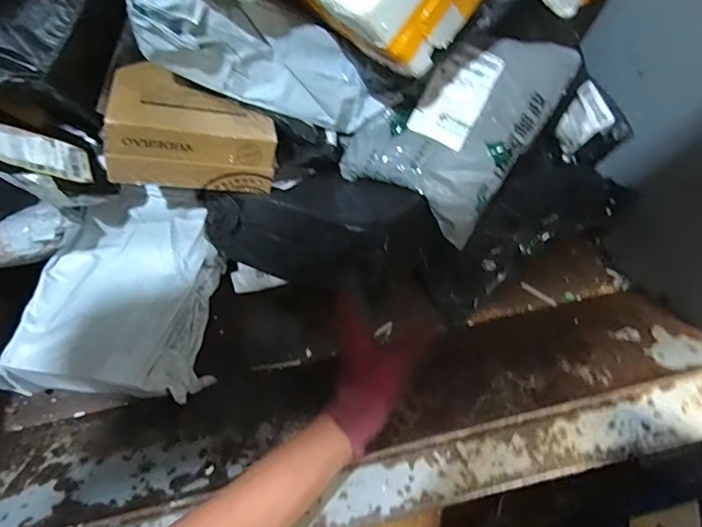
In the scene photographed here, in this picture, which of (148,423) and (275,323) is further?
(275,323)

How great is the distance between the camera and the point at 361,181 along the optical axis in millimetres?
656

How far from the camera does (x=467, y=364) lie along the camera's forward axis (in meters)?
0.627

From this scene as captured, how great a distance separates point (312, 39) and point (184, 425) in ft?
1.662

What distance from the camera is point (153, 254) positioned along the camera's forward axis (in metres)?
0.666

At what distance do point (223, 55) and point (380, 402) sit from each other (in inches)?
17.07

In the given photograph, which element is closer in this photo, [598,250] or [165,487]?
[165,487]

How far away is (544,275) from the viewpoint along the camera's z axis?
75.8 centimetres

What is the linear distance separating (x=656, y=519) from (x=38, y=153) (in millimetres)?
1031

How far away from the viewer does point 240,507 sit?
0.379m

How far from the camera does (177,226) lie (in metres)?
0.684

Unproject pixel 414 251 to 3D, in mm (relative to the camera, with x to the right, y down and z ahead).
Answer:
(95, -17, 711)

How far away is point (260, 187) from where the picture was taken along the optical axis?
2.077 feet

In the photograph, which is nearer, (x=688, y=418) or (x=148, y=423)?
(x=688, y=418)

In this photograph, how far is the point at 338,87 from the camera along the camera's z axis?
2.036ft

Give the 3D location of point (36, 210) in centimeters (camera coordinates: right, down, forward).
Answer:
(-40.5, -6.8, 61.0)

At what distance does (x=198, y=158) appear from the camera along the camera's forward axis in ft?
1.914

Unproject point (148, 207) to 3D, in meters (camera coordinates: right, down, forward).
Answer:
(-0.296, -0.082, 0.697)

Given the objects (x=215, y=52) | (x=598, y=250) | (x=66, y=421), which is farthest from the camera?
(x=598, y=250)

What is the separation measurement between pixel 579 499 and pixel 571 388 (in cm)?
79.9

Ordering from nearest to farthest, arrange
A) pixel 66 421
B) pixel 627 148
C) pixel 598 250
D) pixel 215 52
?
pixel 215 52
pixel 66 421
pixel 627 148
pixel 598 250

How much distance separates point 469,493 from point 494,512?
0.829 m

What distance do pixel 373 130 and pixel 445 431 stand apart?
0.387 meters
